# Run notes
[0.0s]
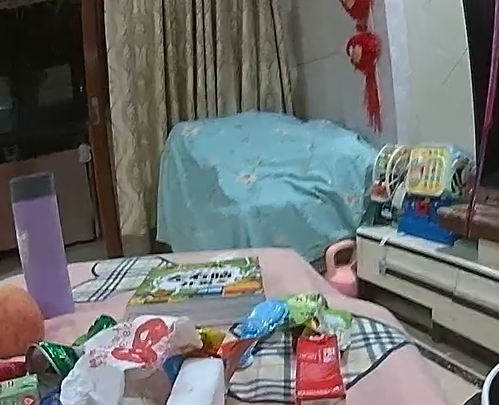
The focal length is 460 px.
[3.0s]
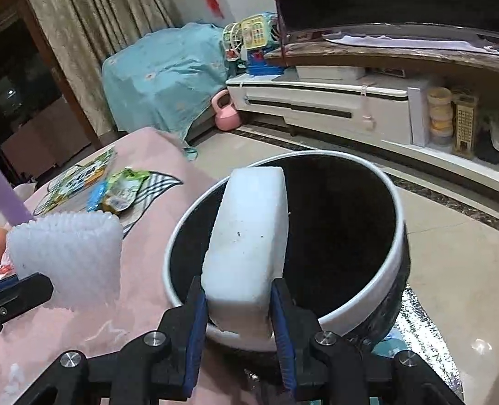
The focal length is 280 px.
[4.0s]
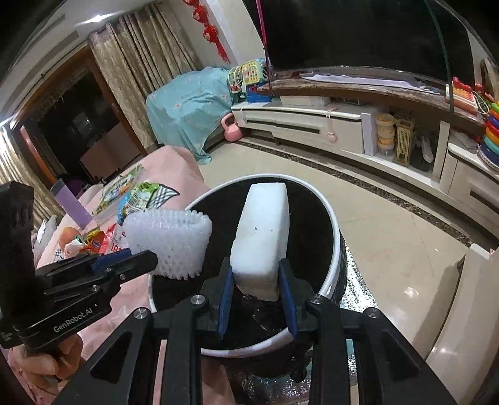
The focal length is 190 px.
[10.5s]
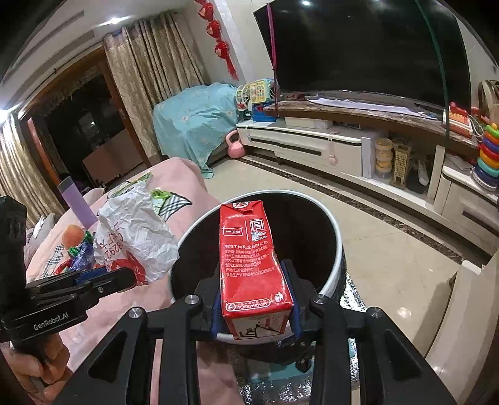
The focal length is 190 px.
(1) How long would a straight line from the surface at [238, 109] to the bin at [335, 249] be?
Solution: 1.69 metres
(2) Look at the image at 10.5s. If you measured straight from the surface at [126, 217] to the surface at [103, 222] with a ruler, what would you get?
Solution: 0.03 metres
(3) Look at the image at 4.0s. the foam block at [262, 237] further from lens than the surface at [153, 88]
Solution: Nope
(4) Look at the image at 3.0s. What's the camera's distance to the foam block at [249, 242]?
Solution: 0.12 metres
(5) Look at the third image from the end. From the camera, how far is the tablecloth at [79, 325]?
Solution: 0.24 metres
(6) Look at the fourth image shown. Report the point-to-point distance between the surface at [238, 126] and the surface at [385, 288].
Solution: 1.58 metres
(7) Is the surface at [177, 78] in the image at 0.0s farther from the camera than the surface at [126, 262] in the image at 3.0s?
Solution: Yep
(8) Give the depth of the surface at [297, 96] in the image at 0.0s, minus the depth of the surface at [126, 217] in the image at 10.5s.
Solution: 2.74 metres
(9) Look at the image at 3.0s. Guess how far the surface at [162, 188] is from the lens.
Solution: 0.39 metres
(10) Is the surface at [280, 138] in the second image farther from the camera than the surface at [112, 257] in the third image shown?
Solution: Yep
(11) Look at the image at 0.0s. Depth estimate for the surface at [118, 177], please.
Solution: 2.51 metres
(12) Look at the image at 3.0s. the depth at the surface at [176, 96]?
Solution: 1.58 metres
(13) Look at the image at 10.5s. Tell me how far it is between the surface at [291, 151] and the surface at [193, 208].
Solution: 0.98 metres
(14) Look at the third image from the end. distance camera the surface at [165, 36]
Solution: 1.83 metres
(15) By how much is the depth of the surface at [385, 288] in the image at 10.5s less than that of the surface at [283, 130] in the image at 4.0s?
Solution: 0.62 metres
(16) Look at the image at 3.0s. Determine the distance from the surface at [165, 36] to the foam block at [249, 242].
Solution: 2.24 metres
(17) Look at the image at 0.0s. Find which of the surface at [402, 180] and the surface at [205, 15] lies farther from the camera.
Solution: The surface at [205, 15]
